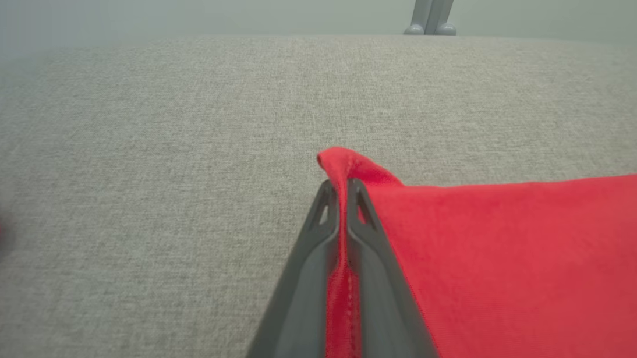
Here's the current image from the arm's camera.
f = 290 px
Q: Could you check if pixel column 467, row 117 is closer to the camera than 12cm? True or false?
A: false
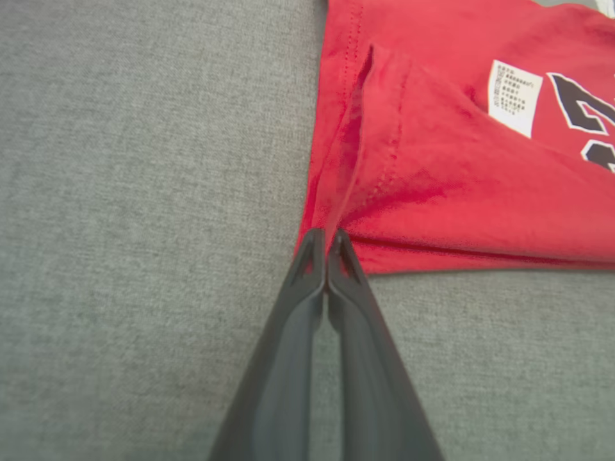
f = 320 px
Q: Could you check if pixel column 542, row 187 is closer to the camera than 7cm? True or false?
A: false
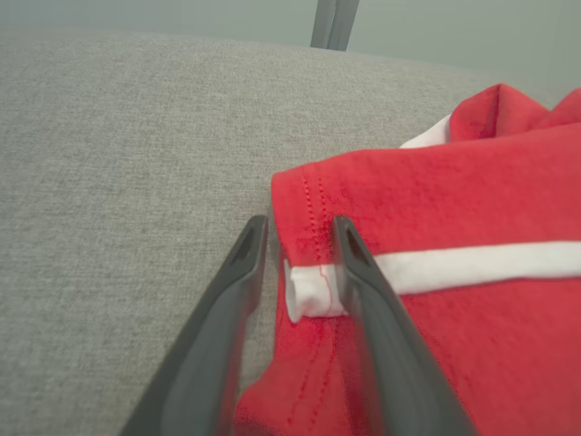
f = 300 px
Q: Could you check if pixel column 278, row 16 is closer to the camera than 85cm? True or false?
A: true
